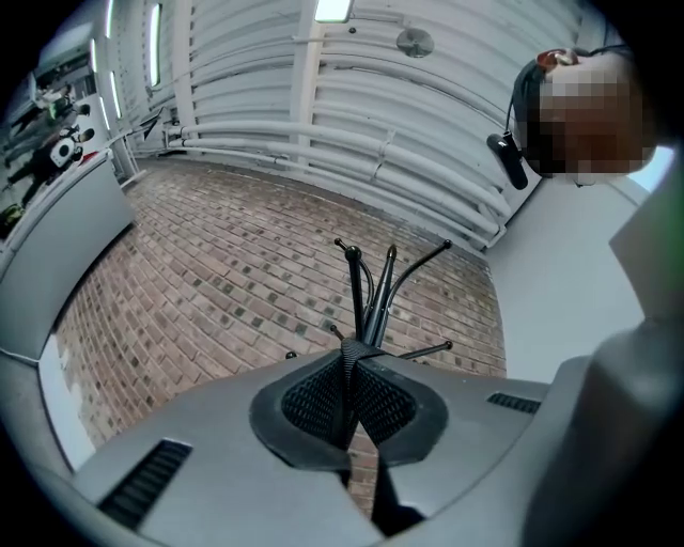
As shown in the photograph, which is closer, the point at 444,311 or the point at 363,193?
the point at 444,311

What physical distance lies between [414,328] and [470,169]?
1352 millimetres

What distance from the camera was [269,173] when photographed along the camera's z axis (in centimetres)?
127.6

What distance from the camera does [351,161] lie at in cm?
97.2

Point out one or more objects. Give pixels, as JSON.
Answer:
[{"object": "woven strap", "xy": [348, 389]}, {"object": "coat rack", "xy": [366, 299]}]

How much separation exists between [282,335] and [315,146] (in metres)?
1.548

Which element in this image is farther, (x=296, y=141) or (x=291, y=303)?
(x=296, y=141)

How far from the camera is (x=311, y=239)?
861 millimetres

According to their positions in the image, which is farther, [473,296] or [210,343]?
[473,296]

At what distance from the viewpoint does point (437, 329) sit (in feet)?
2.227

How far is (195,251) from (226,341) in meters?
0.532

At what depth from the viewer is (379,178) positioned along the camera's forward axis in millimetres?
989

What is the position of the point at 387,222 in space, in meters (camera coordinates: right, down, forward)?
(0.333, -0.356, 1.102)

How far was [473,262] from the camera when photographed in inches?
42.05

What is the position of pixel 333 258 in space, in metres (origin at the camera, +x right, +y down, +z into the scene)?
(-0.035, -0.073, 0.815)

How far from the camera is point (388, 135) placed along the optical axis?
33.14 inches

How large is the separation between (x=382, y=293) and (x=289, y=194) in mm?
1069

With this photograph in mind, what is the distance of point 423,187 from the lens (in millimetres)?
922
